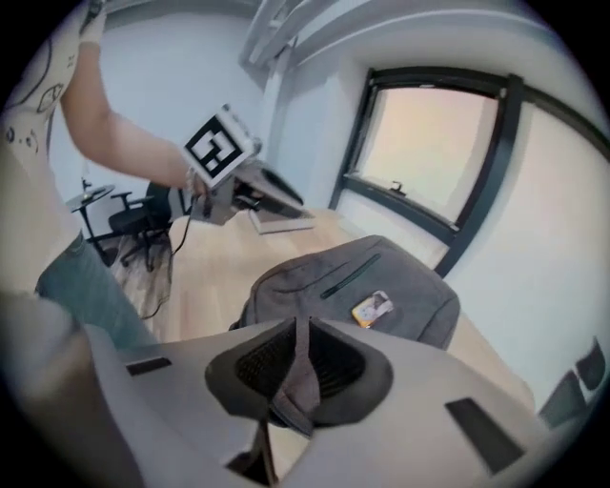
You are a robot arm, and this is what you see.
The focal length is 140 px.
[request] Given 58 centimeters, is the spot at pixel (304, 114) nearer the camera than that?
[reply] No.
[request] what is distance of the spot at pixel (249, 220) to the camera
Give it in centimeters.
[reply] 50.5 centimeters.
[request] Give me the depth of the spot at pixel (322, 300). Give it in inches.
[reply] 9.6 inches.
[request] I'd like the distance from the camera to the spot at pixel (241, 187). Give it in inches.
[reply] 6.6 inches.
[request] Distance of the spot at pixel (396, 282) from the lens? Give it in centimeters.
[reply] 25.6 centimeters.
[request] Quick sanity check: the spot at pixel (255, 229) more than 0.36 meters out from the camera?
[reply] Yes.
